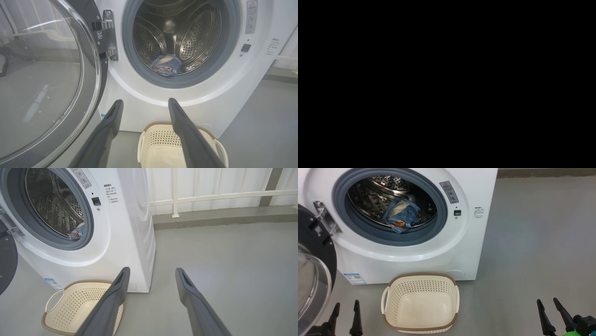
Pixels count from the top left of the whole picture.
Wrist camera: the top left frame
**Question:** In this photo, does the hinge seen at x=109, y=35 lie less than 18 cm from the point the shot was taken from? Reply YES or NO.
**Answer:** NO.

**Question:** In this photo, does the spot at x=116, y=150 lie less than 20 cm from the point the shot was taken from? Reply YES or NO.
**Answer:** NO.

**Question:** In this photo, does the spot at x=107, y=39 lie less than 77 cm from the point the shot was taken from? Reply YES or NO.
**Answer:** YES.

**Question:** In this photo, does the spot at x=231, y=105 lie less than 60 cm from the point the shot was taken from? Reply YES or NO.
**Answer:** YES.

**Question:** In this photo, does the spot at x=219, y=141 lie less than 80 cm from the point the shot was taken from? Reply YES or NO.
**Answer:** YES.

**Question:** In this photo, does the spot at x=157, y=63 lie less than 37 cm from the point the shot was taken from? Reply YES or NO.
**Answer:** NO.

